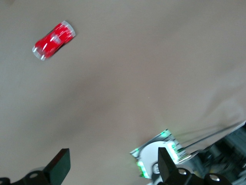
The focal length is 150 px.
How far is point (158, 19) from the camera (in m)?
0.43
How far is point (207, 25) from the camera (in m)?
0.46
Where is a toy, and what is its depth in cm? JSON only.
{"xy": [54, 40], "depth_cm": 38.1}
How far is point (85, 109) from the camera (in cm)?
51.6
